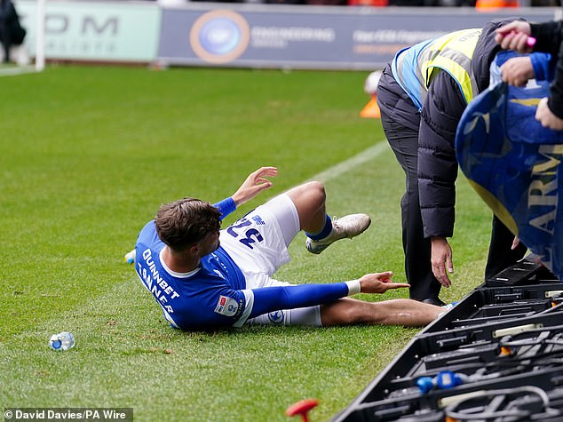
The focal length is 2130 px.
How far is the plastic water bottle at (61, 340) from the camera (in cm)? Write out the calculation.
Edge pixels: (48, 341), (74, 341)
Physical size ≈ 12.9 cm
Size in pixels = 74 - 48 = 26 px
Depth = focal length * physical size / size in pixels = 2130 * 12.9 / 26 = 1056.8 cm
